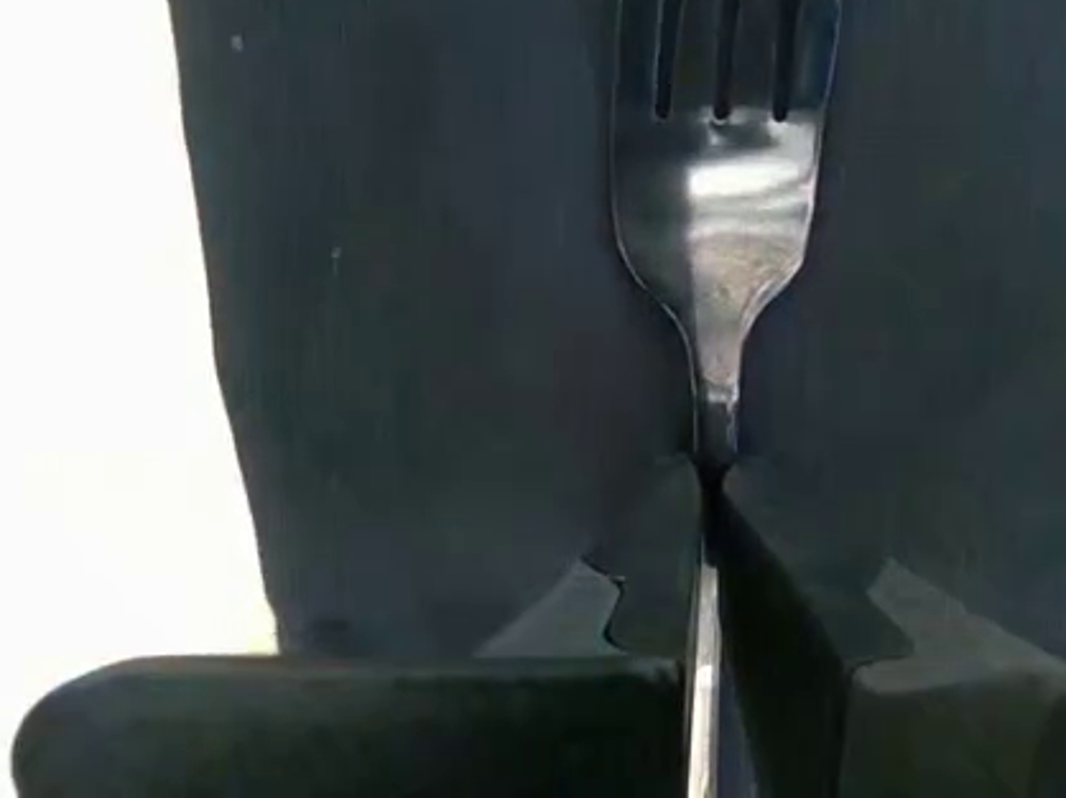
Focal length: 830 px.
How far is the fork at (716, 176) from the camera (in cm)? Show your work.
Actual size ≈ 2.5 cm
Edge pixels: (616, 165), (814, 188)
Apparent size = √((814 − 616)² + (188 − 165)²) = 199 px
Depth = focal length × actual size / apparent size = 830 × 2.5 / 199 = 10.4 cm
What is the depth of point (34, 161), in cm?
12.4
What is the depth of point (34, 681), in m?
0.147
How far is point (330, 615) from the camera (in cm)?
12.6
